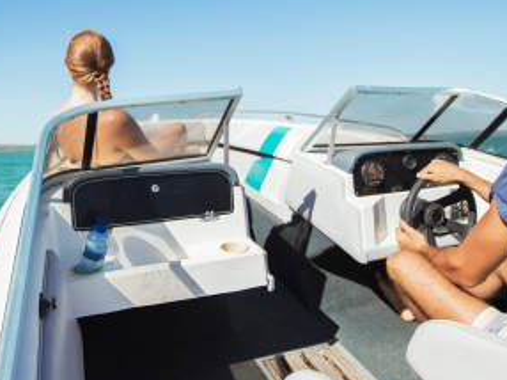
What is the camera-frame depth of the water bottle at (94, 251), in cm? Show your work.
Opposite edges: (105, 223), (85, 275)
Actual span across the line of sight ≈ 28.1 cm
Apparent span = √((105 − 85)² + (275 − 223)²) = 56 px
Focal length ≈ 420 px
Depth = focal length × actual span / apparent span = 420 × 28.1 / 56 = 210.8 cm
